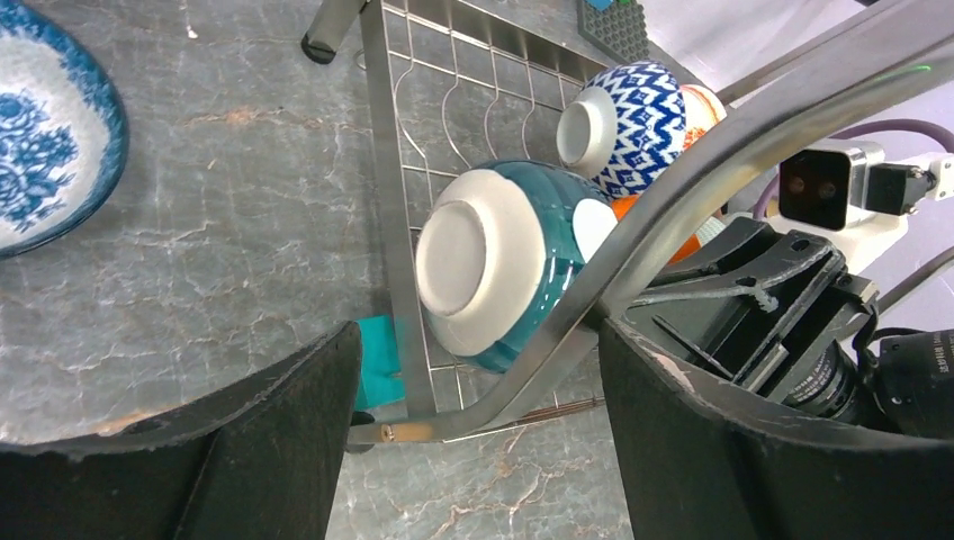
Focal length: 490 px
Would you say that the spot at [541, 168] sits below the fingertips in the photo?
no
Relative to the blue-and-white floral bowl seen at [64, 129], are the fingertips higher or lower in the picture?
lower
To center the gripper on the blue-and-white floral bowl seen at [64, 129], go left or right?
left
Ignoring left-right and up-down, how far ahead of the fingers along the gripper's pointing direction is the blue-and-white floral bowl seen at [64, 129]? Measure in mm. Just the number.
110
